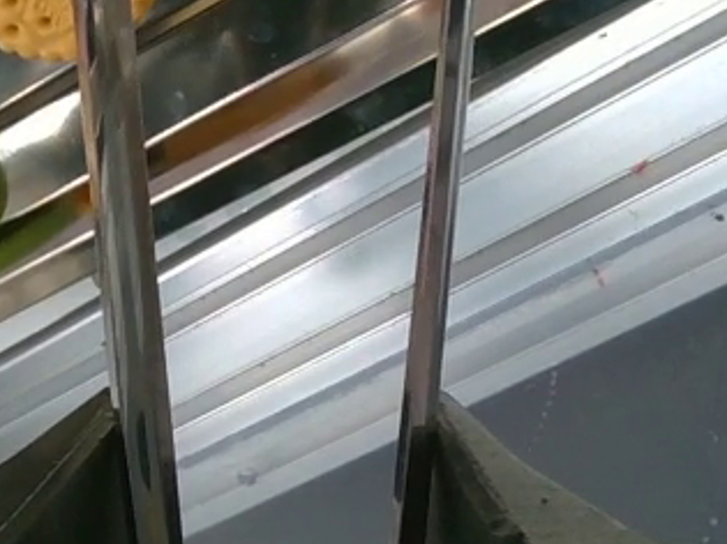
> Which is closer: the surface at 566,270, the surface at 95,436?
It looks like the surface at 95,436 is nearer.
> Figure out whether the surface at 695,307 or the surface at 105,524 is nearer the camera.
The surface at 105,524 is closer.
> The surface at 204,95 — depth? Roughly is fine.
I'd say 0.21m.
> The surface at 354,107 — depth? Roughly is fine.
Close to 0.21m.
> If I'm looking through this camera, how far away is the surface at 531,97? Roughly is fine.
Somewhere near 0.22m.
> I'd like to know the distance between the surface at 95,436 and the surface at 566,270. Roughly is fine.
My estimate is 0.16m.
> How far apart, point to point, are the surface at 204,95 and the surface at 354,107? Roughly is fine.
Close to 0.04m.
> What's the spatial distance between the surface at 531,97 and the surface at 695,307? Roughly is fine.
Somewhere around 0.08m.
